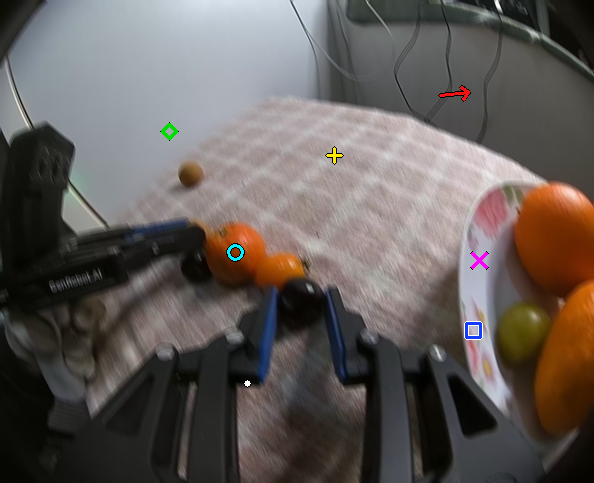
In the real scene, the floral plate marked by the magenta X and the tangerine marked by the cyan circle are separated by 0.137 m, point to point.
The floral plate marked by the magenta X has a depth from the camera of 0.092 m.
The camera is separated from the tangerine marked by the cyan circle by 0.129 m.
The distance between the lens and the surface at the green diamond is 0.276 m.
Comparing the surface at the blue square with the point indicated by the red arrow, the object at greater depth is the point indicated by the red arrow.
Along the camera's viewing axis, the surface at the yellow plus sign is 0.209 m out.
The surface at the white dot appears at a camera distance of 0.064 m.
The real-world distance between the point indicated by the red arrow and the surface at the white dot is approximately 0.557 m.
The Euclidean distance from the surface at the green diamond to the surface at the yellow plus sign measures 0.247 m.
